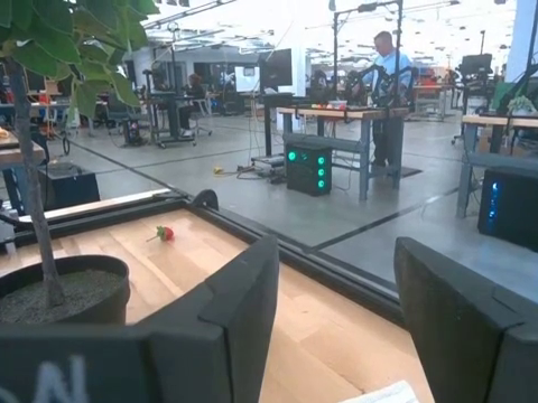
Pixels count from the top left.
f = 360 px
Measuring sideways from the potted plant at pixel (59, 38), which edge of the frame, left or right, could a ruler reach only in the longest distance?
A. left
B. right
B
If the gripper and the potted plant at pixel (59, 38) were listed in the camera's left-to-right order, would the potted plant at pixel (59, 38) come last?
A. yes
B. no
B
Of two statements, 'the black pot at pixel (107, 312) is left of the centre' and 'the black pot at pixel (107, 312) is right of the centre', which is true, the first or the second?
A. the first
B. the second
A
